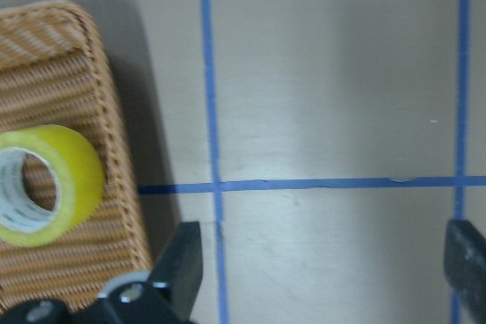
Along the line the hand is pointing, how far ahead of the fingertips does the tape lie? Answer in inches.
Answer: Approx. 8.5 inches
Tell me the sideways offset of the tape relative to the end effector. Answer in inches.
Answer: 8.6 inches to the left
